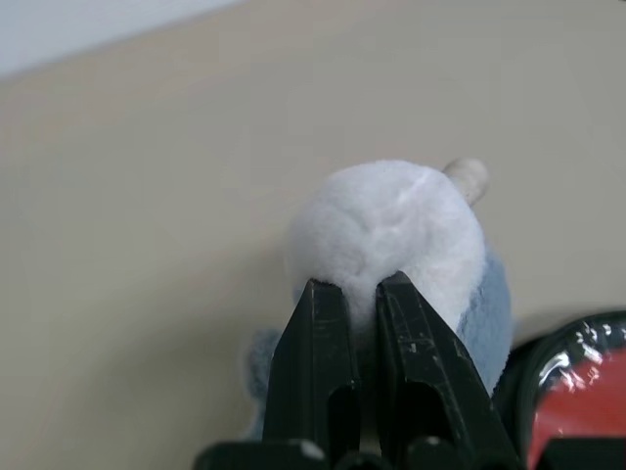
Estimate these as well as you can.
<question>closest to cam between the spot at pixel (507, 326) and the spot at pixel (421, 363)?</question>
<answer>the spot at pixel (421, 363)</answer>
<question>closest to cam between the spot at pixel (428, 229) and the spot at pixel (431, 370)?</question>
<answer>the spot at pixel (431, 370)</answer>
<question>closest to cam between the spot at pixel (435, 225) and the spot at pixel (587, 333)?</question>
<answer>the spot at pixel (435, 225)</answer>
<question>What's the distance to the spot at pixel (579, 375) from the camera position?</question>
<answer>around 16.7 cm</answer>
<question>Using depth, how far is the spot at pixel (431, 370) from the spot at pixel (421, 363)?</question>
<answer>around 0.2 cm</answer>
